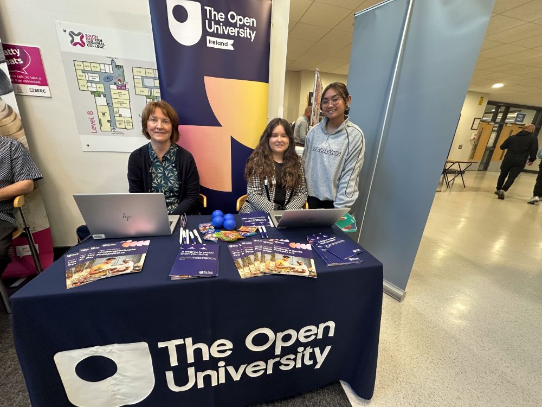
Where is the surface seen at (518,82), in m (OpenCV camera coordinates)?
(6.40, -3.13, 5.68)

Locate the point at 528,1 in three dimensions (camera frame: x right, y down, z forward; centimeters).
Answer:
(302, -237, 258)

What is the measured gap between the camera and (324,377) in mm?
1088

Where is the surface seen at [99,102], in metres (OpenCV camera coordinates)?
(-1.46, -0.86, 1.87)

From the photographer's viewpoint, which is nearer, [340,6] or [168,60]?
[168,60]

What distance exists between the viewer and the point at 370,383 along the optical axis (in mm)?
1065

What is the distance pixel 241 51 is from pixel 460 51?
1524 mm

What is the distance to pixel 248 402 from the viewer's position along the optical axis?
1024mm

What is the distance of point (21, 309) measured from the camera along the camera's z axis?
66 cm

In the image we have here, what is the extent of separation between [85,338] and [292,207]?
1.30 m

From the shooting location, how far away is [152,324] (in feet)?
2.54

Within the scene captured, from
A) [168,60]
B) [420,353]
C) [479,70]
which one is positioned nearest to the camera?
[420,353]

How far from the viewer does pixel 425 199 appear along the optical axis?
5.32 ft

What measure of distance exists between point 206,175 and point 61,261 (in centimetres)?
135

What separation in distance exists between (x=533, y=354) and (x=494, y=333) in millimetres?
187

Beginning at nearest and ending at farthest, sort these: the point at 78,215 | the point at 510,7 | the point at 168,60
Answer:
the point at 168,60 < the point at 78,215 < the point at 510,7

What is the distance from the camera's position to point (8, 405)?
105 cm

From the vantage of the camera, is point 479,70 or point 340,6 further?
point 479,70

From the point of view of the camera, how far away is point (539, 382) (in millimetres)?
1280

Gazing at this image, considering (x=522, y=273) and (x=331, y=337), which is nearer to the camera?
(x=331, y=337)

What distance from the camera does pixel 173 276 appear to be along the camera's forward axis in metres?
0.76

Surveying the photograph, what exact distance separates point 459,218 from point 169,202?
14.2 ft

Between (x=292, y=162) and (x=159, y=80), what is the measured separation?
1.25m
